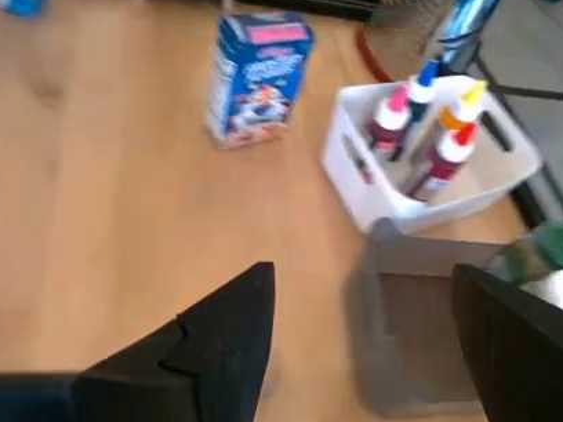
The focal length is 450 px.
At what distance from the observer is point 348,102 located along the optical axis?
0.421m

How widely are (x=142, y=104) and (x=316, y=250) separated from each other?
0.228 m

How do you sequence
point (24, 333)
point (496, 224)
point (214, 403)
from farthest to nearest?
point (496, 224), point (24, 333), point (214, 403)

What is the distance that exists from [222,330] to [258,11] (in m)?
0.595

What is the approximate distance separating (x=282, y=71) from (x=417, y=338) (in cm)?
26.4

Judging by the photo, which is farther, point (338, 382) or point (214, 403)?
point (338, 382)

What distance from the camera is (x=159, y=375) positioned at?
59mm

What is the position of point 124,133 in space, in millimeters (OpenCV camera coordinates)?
(-145, -73, 435)

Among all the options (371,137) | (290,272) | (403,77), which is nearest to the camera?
(290,272)

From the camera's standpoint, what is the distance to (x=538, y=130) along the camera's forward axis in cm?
204.8

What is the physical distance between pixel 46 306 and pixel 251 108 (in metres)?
0.231

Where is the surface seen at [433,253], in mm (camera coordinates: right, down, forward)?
(137, 38, 388)

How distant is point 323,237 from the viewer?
42.0 cm

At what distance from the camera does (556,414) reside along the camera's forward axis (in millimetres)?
63

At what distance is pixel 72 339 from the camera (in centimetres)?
32.5

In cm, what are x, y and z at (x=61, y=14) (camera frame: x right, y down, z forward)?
(-23.7, -21.4, 50.6)

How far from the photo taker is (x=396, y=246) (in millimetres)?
373

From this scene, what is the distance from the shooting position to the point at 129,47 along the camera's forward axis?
50.3 cm

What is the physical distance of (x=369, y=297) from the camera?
12.78 inches

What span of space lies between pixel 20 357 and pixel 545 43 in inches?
123.20

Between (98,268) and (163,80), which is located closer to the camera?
(98,268)

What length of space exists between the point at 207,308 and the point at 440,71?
556mm

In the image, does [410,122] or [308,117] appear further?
[308,117]
